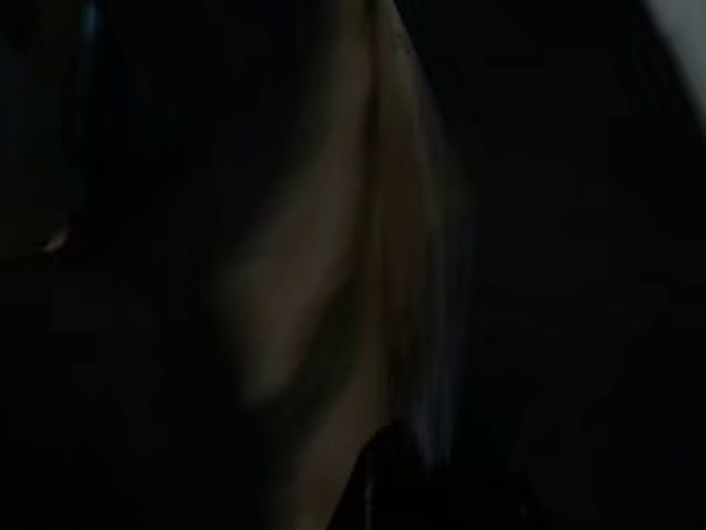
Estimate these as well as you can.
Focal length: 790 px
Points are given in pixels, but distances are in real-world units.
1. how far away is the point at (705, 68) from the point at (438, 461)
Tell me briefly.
0.614m or so.
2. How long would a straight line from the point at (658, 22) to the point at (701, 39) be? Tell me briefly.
Approximately 0.041m.
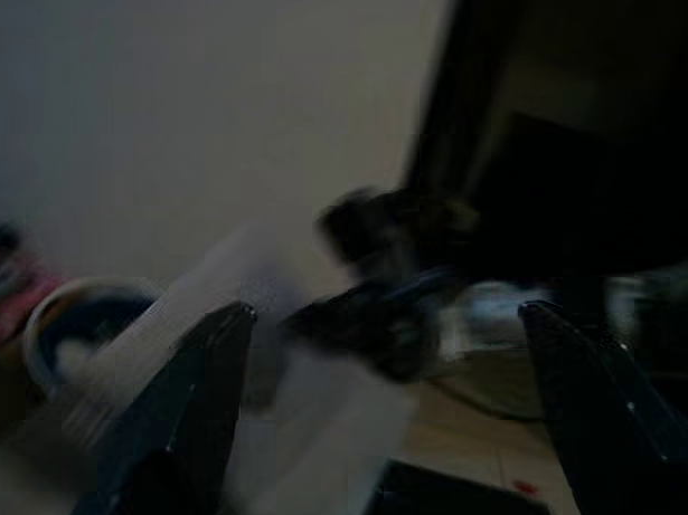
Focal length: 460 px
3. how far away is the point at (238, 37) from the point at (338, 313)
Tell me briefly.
0.729m or so.
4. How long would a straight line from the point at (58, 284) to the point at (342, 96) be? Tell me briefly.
Approximately 0.694m.
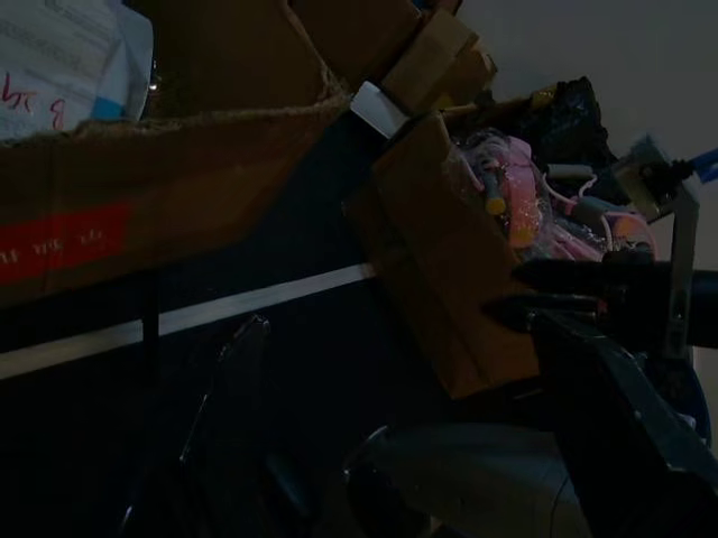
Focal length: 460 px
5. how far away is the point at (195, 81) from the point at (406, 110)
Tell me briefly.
0.772m or so.
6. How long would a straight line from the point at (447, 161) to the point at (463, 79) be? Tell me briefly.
Approximately 0.402m.
